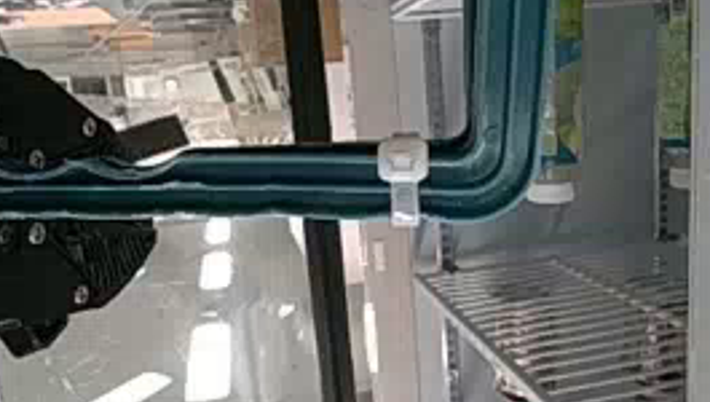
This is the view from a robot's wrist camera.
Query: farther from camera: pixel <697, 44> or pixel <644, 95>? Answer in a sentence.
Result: That's pixel <644, 95>.
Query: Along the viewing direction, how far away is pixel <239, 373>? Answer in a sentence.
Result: Pixel <239, 373> sits about 69.7 cm away.
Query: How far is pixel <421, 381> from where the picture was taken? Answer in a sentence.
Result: Pixel <421, 381> sits about 66.0 cm away.
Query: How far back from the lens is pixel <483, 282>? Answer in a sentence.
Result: The depth is 62.3 cm.
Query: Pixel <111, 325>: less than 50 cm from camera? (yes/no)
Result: No
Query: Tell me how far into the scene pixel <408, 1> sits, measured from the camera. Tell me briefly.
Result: Maybe 51.7 cm.
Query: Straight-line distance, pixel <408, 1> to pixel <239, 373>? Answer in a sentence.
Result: I'd say 46.6 cm.
